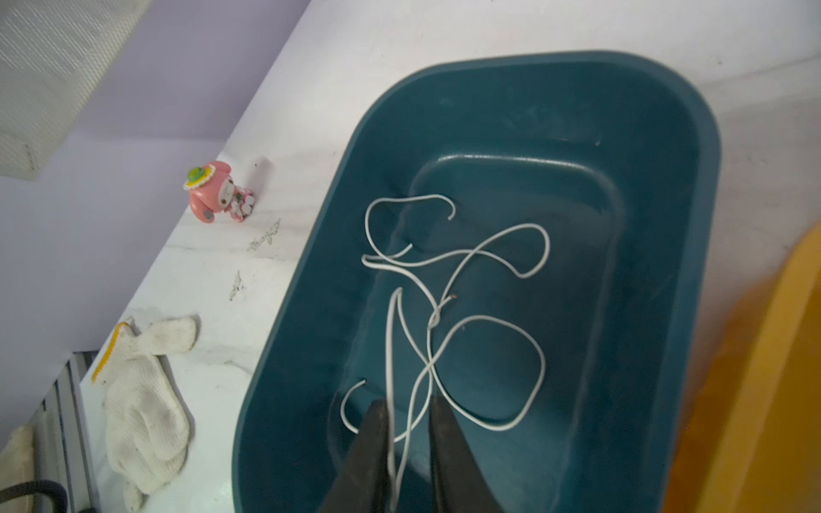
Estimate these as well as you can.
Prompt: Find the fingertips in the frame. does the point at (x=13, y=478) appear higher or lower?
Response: Lower.

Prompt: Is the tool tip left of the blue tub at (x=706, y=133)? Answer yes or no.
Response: Yes.

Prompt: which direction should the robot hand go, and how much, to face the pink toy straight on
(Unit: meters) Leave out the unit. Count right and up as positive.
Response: [-0.180, +0.009]

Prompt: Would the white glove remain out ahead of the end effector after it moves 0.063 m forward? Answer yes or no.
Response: Yes.

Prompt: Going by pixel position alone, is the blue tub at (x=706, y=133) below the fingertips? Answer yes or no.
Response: No.

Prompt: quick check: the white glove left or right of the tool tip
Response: left

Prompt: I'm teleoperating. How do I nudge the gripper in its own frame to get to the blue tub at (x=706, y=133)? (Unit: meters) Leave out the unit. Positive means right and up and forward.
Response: [+0.102, +0.076, +0.039]

